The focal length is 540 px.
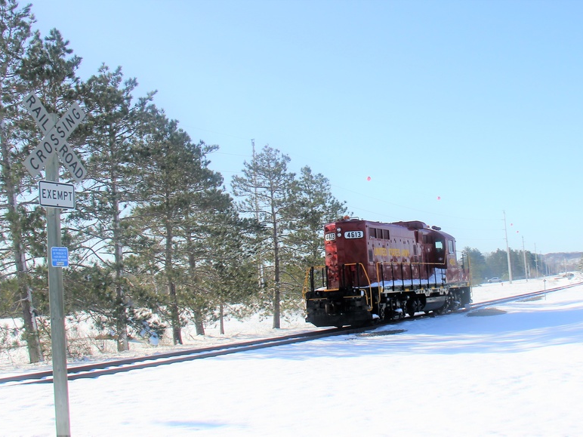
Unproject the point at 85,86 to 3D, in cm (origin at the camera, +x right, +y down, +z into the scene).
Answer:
(-618, -397, 1587)

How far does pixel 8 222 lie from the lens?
1408cm

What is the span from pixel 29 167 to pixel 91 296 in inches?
424

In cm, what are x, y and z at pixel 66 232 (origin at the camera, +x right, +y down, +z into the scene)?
(-633, 40, 1482)

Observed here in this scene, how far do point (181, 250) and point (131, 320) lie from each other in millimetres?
4876

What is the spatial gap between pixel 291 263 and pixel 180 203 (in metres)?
8.49

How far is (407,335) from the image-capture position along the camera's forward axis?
1515 cm

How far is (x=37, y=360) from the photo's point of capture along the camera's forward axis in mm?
14743

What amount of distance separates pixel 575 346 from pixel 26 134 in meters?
14.3

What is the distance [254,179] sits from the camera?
86.3ft

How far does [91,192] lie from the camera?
1605cm

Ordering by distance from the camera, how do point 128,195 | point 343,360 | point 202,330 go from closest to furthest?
point 343,360 < point 128,195 < point 202,330

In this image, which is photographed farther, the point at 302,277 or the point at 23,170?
the point at 302,277

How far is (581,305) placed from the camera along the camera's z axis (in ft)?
76.9

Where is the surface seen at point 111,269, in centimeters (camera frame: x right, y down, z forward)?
(-547, 156, 1609)

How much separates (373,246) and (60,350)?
15.1 metres

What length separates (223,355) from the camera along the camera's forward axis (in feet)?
40.0

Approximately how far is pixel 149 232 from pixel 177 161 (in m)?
3.75

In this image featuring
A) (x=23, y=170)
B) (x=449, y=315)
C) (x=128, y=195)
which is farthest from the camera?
(x=449, y=315)

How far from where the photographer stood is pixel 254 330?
34151mm

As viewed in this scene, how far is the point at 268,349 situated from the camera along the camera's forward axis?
1305 cm

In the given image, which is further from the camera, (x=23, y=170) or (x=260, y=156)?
(x=260, y=156)

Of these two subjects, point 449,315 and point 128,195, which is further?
point 449,315
